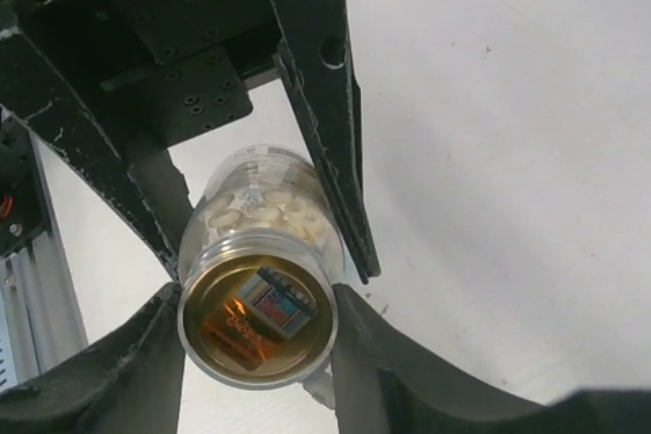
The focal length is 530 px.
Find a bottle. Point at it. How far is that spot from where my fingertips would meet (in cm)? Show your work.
Where the fingertips would meet: pixel (260, 294), depth ≈ 14.9 cm
Bottle: pixel (261, 254), depth ≈ 12.5 cm
Ahead = object depth - fingertip depth = 12.5 - 14.9 = -2.4 cm
Right of the fingertips ≈ 0.0 cm
Down from the fingertips ≈ -1.2 cm
Distance = √(ahead² + right² + down²) = √((-2.4)² + 0.0² + (-1.2)²) = 2.7 cm
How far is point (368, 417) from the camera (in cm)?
9.2
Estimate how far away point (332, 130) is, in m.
0.156
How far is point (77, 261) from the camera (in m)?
0.514
